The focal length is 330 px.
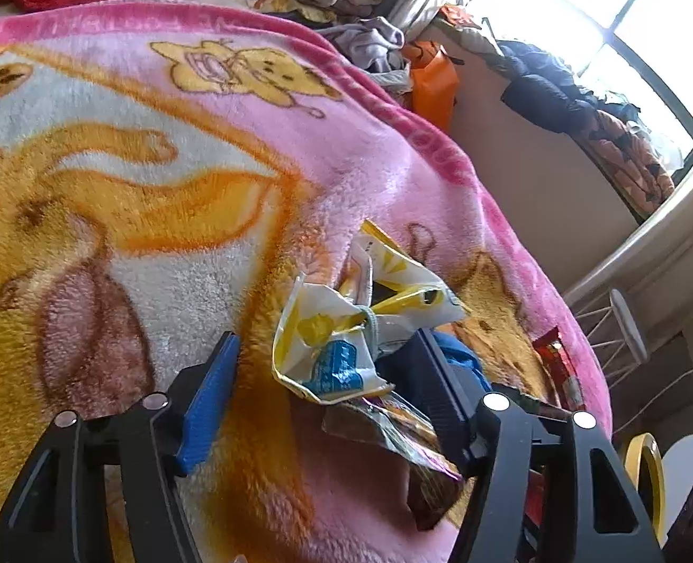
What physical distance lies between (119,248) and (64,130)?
0.118 meters

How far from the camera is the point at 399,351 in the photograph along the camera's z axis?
0.450 ft

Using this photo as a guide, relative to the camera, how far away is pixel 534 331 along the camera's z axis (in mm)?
263

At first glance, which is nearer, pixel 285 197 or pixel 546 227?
pixel 285 197

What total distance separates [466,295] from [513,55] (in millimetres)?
1552

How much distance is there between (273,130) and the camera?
9.14 inches

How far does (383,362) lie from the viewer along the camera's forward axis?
0.448ft

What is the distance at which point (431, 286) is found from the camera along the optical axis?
0.471 feet

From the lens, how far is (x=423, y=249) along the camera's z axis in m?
0.226

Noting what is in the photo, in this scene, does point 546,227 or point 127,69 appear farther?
point 546,227

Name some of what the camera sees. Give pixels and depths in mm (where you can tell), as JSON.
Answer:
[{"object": "yellow-rimmed bin", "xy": [647, 473]}, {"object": "purple foil wrapper", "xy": [406, 431], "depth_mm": 114}, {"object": "crumpled yellow-white wrapper", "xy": [353, 324], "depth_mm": 116}]

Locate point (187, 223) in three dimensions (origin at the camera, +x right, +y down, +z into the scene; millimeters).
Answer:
(-76, -27, 142)

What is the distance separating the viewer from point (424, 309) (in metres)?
0.141

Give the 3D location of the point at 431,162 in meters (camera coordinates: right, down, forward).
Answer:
(0.093, -0.126, 0.327)

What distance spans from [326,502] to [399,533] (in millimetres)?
38

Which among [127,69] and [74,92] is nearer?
[74,92]

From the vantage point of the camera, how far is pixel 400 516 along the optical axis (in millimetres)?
106
